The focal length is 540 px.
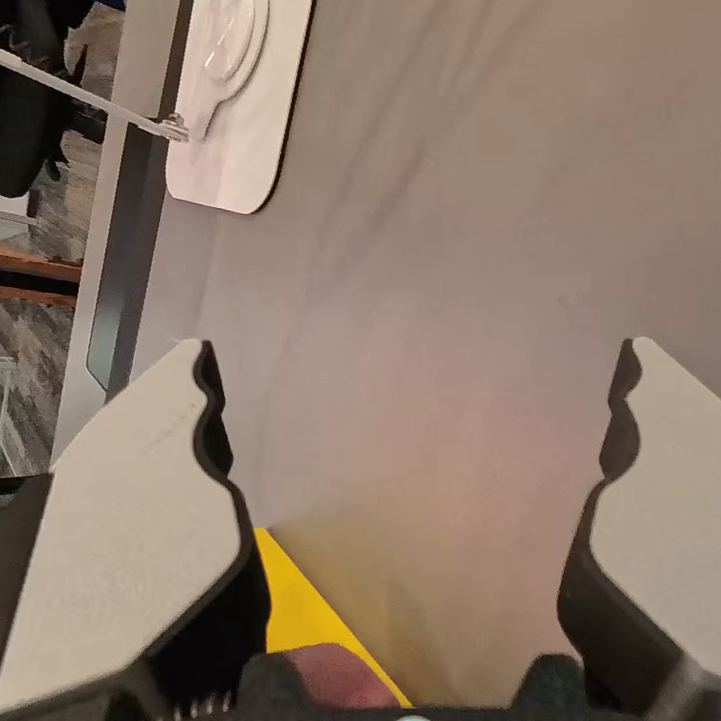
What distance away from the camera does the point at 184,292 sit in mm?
442

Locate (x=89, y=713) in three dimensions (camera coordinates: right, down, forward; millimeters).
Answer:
(-27, 36, 58)

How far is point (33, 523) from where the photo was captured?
3.19 inches

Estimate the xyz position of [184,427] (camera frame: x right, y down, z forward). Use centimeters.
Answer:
(-2.9, 1.2, 9.7)

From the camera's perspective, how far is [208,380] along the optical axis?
4.78 inches

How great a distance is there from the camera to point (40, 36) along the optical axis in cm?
148.8

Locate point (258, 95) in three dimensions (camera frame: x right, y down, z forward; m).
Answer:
(-0.062, -0.170, 0.367)

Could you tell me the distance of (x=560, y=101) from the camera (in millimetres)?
205

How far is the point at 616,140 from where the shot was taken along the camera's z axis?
7.33 inches

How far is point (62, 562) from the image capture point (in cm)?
7.5

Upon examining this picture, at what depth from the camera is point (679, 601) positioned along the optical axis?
0.200ft

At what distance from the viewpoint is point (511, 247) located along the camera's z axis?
217mm
